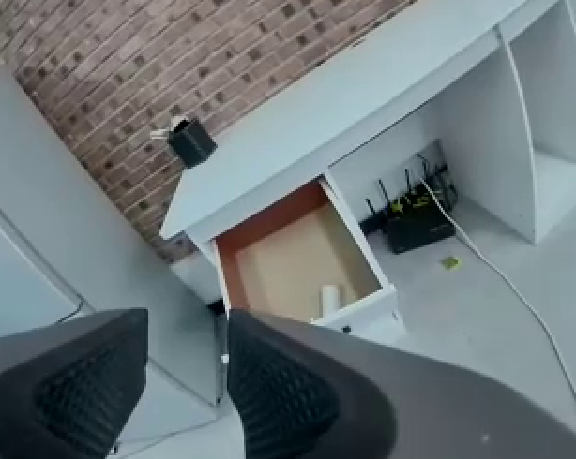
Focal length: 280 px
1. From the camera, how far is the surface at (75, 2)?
0.618 m
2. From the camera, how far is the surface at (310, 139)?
0.542 m
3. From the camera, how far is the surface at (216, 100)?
0.956 m
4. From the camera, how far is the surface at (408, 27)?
0.757 m
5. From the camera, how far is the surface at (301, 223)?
0.728 m
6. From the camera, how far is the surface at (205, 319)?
1.268 m
